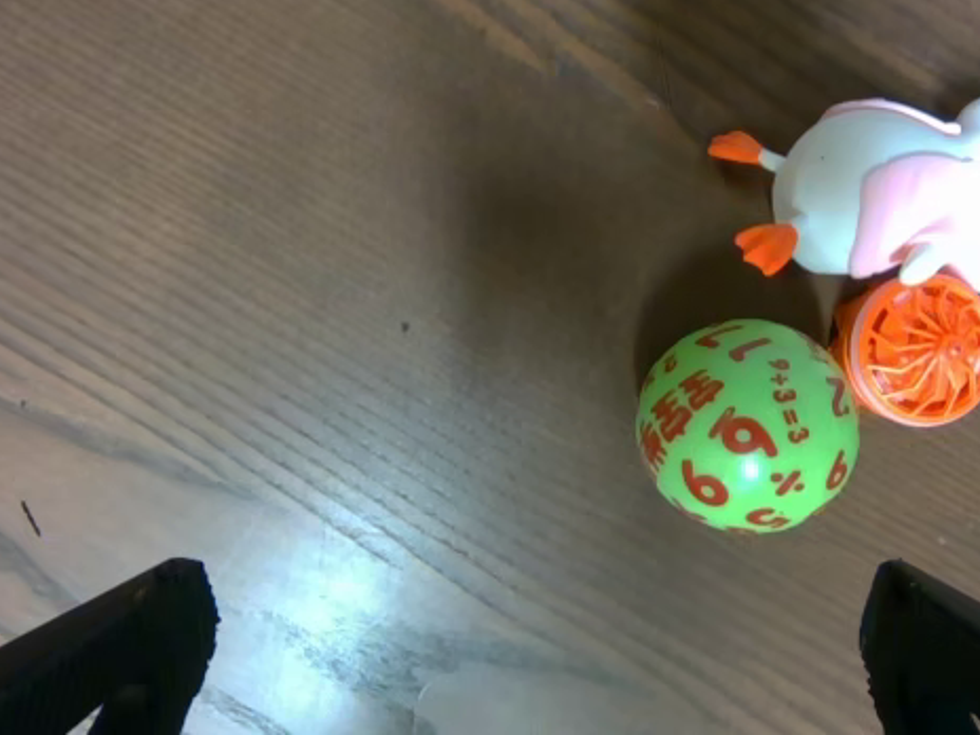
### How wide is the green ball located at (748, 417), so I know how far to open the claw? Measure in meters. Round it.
approximately 0.06 meters

